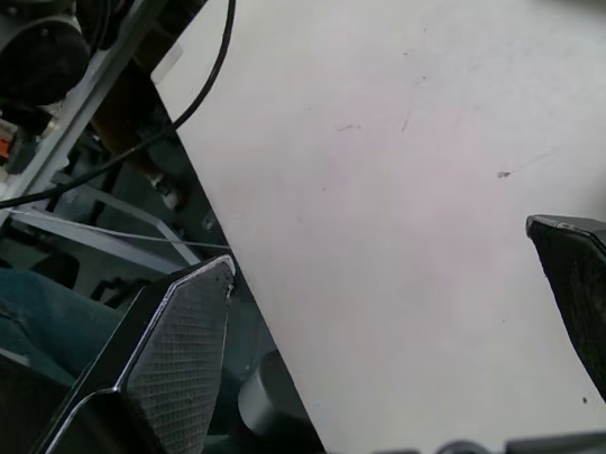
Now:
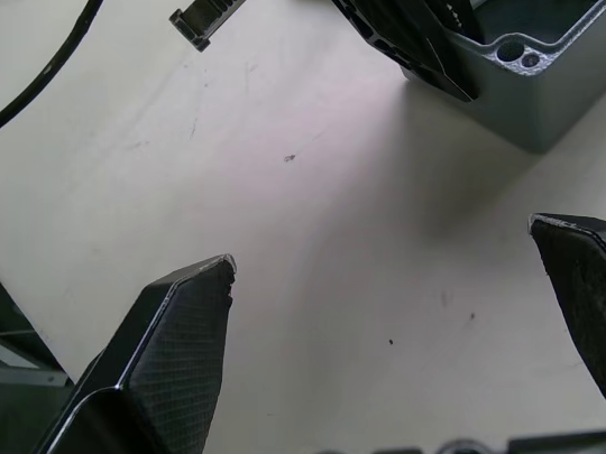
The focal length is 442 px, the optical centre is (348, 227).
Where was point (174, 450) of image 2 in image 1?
on the gripper
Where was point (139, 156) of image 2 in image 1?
[350, 156]
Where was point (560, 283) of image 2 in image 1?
on the gripper
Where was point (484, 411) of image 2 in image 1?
out of view
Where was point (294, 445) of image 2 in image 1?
out of view
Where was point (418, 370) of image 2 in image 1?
out of view
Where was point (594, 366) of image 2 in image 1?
on the gripper
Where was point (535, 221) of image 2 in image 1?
on the gripper
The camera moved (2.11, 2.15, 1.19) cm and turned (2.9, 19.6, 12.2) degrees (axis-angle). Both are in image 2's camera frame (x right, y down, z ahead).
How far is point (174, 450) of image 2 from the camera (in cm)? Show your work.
In image 1: it moves with the camera, so can't triangulate
Depth ≈ 6.7 cm
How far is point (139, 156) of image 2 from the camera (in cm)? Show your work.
In image 1: (350, 156)
Lens distortion: small
Without the rotation = (350, 156) rotated by (-2.9, -19.6, -12.2) degrees = (181, 193)
Parallax in x = 181 − 139 = 42 px
Pixels from centre = 181 − 348 = -167 px
Depth = (focal length × move right − pixels from centre × move ahead) ÷ parallax = (442 × 2.11 − (-167) × 1.19) ÷ 42 = (932.62 − (-198.73)) ÷ 42 = 1131.35 ÷ 42 = 26.9 cm
